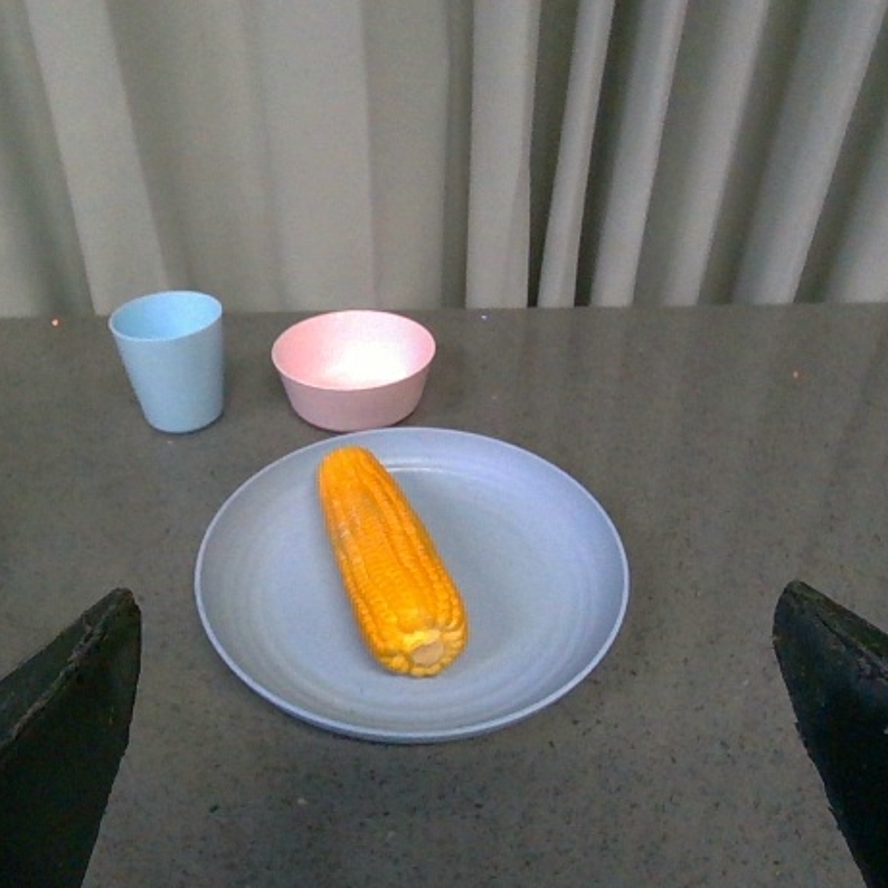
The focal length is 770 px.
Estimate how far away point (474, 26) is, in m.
0.59
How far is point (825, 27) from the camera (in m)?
0.60
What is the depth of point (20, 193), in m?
0.68
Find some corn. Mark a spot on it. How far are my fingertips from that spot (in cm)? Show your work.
Where the fingertips would meet: at (452, 607), depth ≈ 10.0 cm
Corn: at (405, 600), depth ≈ 35.0 cm
Forward = object depth − fingertip depth = 35.0 − 10.0 = 25.0 cm
Right of the fingertips ≈ -0.2 cm
Down from the fingertips ≈ 5.3 cm
Straight-line distance = √(forward² + right² + down²) = √(25.0² + (-0.2)² + 5.3²) = 25.6 cm
